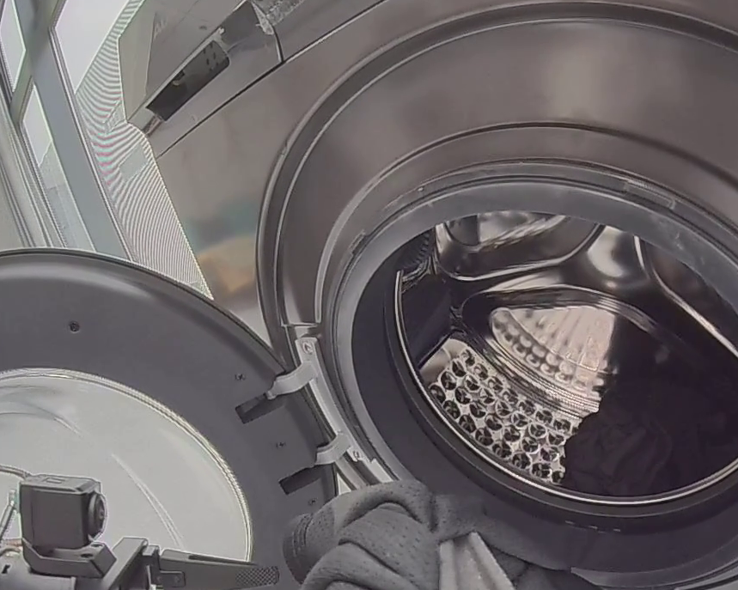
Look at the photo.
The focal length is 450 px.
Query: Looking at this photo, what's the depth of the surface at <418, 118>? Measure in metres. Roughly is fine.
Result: Estimated at 0.21 m.
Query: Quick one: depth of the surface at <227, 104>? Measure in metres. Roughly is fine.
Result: I'd say 0.28 m.
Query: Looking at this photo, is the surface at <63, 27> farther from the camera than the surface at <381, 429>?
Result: yes
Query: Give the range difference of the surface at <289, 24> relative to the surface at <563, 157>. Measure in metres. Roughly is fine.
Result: Around 0.04 m, I think.
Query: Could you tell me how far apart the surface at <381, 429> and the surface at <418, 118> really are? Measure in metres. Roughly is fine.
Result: I get 0.25 m.
